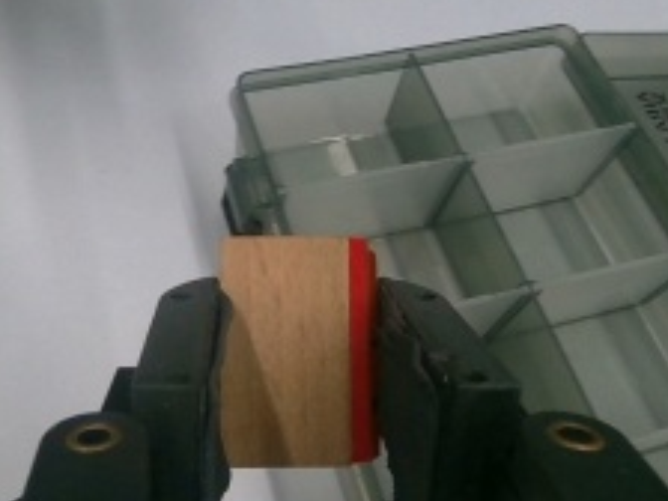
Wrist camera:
As the crow flies, the wooden block at (x=290, y=350) to the spot at pixel (x=499, y=329) is 14.2cm.
From the spot at pixel (x=645, y=496) to the spot at pixel (x=600, y=156) it is 20.3cm.
Looking through the camera, the spot at pixel (x=371, y=37) is about 30.0cm away.
The distance from the camera to the spot at pixel (x=600, y=156) is 24.6cm.
In the depth comparison of the spot at pixel (x=645, y=496) and the wooden block at (x=290, y=350), the closer one is the spot at pixel (x=645, y=496).
The distance of the spot at pixel (x=541, y=401) from the spot at pixel (x=174, y=448) is about 15.6cm.
The image puts the spot at pixel (x=174, y=448) at a depth of 6.6cm.
Taking depth into account, the spot at pixel (x=371, y=37) and the spot at pixel (x=553, y=67) are 7.9cm apart.
